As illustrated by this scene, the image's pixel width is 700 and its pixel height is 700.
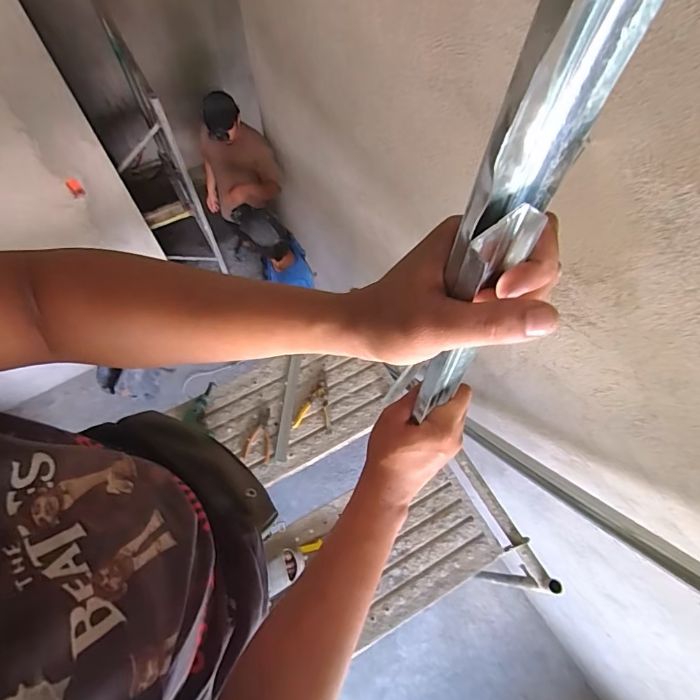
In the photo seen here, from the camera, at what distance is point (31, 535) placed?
0.938 feet

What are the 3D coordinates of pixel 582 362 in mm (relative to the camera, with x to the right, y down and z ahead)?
(693, 36, 1303)

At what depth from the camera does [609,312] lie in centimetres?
113.8

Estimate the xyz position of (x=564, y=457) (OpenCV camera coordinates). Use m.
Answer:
(0.816, 0.410, 1.664)

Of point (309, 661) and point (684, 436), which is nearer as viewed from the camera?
point (309, 661)

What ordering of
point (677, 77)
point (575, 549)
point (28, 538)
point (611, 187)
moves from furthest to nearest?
point (575, 549) → point (611, 187) → point (677, 77) → point (28, 538)

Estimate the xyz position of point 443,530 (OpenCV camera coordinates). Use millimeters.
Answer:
(300, 577, 1399)

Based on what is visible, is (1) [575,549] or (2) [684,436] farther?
(1) [575,549]

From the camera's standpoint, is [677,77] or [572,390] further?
[572,390]

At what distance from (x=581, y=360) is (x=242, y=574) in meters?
1.167

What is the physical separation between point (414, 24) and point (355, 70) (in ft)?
1.242

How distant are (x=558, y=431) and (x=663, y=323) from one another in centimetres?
68.4

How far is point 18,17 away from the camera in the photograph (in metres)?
1.685

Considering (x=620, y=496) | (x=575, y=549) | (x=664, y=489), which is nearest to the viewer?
(x=664, y=489)

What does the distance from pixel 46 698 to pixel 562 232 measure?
1.232m

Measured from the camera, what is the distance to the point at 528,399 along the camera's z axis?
5.415ft

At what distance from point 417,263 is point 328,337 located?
0.071m

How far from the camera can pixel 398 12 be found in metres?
1.319

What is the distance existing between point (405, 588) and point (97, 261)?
132.9 cm

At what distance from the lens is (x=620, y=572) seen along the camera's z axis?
6.001 ft

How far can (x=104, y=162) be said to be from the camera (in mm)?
2188

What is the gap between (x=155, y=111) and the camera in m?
2.315

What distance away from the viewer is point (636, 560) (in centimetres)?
176.4
